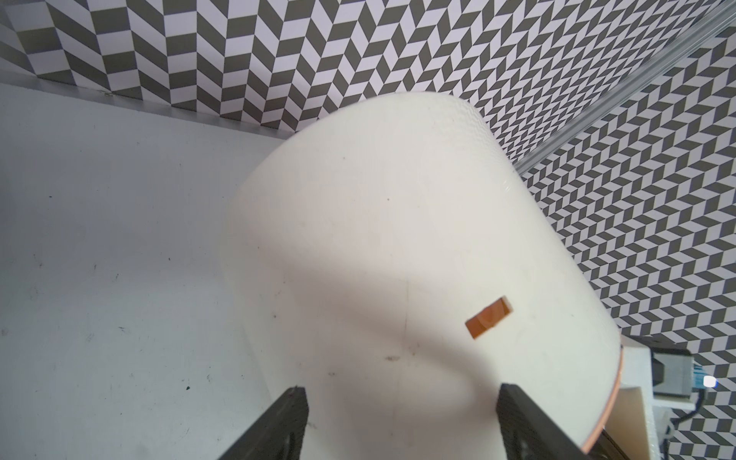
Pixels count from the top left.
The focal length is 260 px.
What is the distance between pixel (142, 248) and pixel (209, 52), measured point to point, in centimeters?

20.7 cm

please estimate depth for pixel (142, 248)
Measure in centimeters.

24.0 cm

Determine whether pixel (335, 309) is positioned at a distance of less than 5 cm from the camera.

No

Please give distance of pixel (256, 188) from pixel (367, 61). Measure in centimeters.

30.4 cm

Which of these is closer to the viewer: pixel (209, 52) or pixel (367, 61)?

Pixel (209, 52)

How far off is pixel (301, 230) from whoever took this picture, in centimeters?

11.4 cm

Tell me the distance between pixel (321, 187) and pixel (301, 230). Measure in centimeters.

2.0 cm

Distance of pixel (321, 187) from the lens, in centimeters?

11.3 cm

